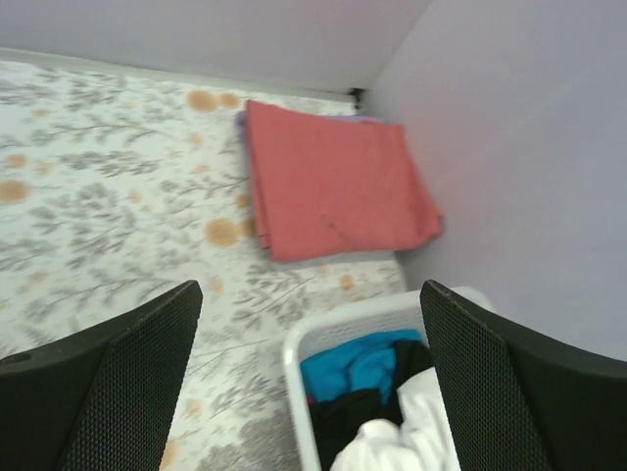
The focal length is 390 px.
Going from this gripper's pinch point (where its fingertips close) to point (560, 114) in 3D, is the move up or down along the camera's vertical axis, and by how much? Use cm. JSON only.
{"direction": "up", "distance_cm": 14.5}

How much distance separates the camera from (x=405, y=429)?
0.342 m

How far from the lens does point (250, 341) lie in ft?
1.429

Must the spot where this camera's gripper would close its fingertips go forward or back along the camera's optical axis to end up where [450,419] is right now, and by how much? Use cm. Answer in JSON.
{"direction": "back", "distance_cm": 3.0}

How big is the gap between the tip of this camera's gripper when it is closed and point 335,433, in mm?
278

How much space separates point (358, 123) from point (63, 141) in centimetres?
39.1

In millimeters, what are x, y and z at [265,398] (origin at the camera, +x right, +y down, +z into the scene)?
(-52, 173, 418)

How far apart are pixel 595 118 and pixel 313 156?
30.4cm

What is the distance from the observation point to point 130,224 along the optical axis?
0.436 m

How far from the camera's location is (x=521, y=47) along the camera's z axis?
16.37 inches

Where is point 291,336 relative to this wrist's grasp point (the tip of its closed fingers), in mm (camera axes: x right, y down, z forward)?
(-19, 68, 199)

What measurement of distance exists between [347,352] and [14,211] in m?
0.382

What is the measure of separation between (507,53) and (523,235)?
8.13 inches

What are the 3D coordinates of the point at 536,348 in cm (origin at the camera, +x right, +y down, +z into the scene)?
(4.8, 2.4, 8.3)

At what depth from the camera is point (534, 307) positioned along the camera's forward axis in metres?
0.414

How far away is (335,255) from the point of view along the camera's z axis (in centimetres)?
52.5

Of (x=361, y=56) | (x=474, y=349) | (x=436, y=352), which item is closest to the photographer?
(x=474, y=349)

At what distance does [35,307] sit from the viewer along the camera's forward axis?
0.371 m

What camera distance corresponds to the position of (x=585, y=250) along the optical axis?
1.199ft

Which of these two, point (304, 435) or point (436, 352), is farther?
point (304, 435)

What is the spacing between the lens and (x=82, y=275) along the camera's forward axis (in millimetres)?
398

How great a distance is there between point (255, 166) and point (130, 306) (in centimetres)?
21.2

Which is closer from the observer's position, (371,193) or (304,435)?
(304,435)

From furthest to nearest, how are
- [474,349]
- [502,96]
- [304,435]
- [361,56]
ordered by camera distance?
1. [361,56]
2. [502,96]
3. [304,435]
4. [474,349]

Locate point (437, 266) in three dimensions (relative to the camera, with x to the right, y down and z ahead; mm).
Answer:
(174, 37, 542)

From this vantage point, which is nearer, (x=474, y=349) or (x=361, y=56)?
(x=474, y=349)

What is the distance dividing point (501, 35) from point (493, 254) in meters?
0.253
